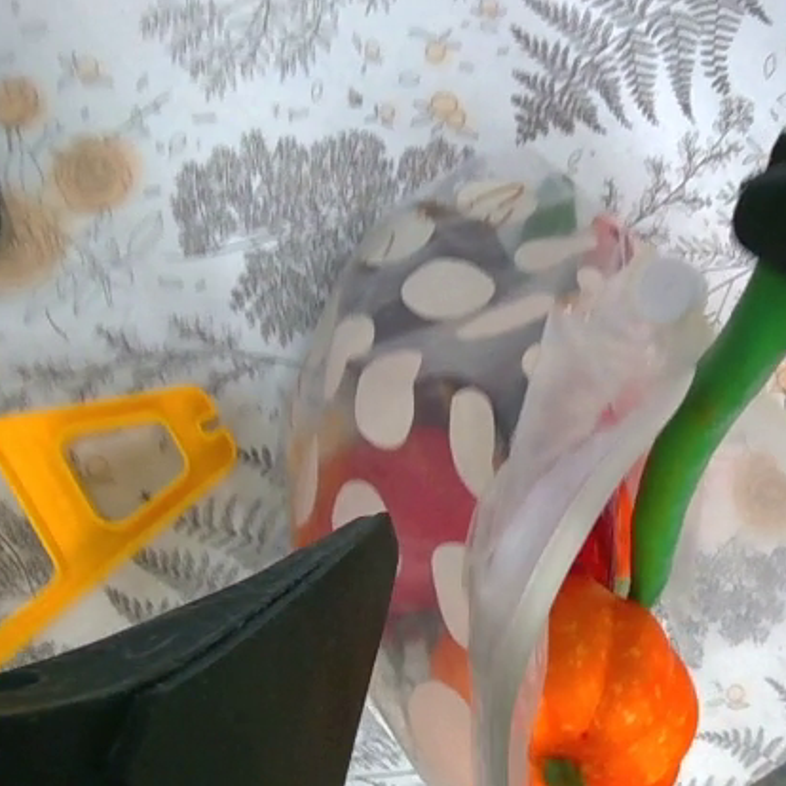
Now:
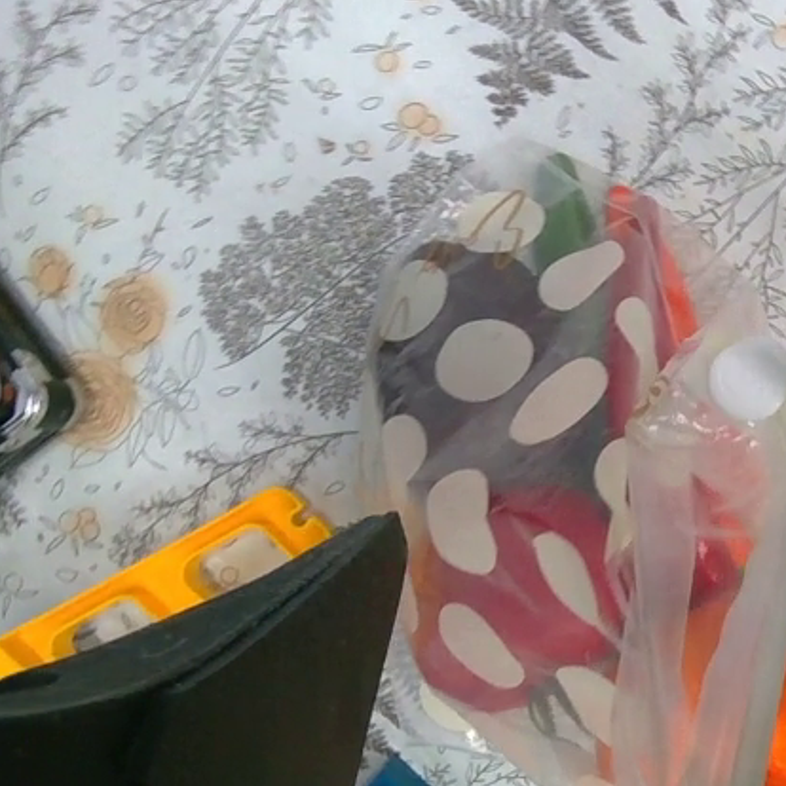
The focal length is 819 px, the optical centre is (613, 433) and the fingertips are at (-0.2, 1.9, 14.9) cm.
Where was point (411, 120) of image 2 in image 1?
[440, 107]
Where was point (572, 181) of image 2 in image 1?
[569, 192]
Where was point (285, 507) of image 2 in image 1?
[193, 412]
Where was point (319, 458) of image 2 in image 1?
[244, 377]
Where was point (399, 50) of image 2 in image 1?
[450, 47]
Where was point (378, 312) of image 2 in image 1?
[359, 248]
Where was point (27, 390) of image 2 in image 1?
out of view
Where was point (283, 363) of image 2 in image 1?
[239, 275]
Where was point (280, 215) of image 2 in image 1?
[286, 139]
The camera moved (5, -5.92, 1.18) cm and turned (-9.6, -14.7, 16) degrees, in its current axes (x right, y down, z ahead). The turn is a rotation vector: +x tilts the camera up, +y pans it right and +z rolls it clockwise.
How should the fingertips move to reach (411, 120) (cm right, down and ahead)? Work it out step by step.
Same point in image 1: (440, 107)
Lens distortion: small
Without the rotation = (440, 107) rotated by (9.6, 14.7, -16) degrees = (539, -13)
Parallax in y = -13 − 120 = -133 px
Pixels from centre = -13 − 433 = -446 px
Depth = (focal length × move down − pixels from centre × move ahead) ÷ parallax = (819 × (-5.92) − (-446) × 1.18) ÷ (-133) = (-4848.48 − (-526.28)) ÷ (-133) = -4322.2 ÷ (-133) = 32.5 cm
Right of the camera = (x − centre x) × depth ÷ focal length = (411 − 613) × 32.5 ÷ 819 = -8.0 cm
Down from the camera = (y − centre y) × depth ÷ focal length = (120 − 433) × 32.5 ÷ 819 = -12.4 cm
From the fingertips = (right, down, depth) − fingertips = (-8.0, -12.4, 32.5) − (-0.2, 1.9, 14.9) = (-7.8, -14.3, 17.6) cm
Between the fingers? no
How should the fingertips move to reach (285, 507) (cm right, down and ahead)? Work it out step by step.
Same point in image 1: (193, 412)
Lens distortion: small
Without the rotation = (193, 412) rotated by (9.6, 14.7, -16) degrees = (419, 362)
Parallax in y = 362 − 507 = -145 px
Pixels from centre = 362 − 433 = -71 px
Depth = (focal length × move down − pixels from centre × move ahead) ÷ parallax = (819 × (-5.92) − (-71) × 1.18) ÷ (-145) = (-4848.48 − (-83.78)) ÷ (-145) = -4764.7 ÷ (-145) = 32.9 cm
Right of the camera = (x − centre x) × depth ÷ focal length = (285 − 613) × 32.9 ÷ 819 = -13.2 cm
Down from the camera = (y − centre y) × depth ÷ focal length = (507 − 433) × 32.9 ÷ 819 = 3.0 cm
From the fingertips = (right, down, depth) − fingertips = (-13.2, 3.0, 32.9) − (-0.2, 1.9, 14.9) = (-13.0, 1.1, 18.0) cm
Between the fingers? no
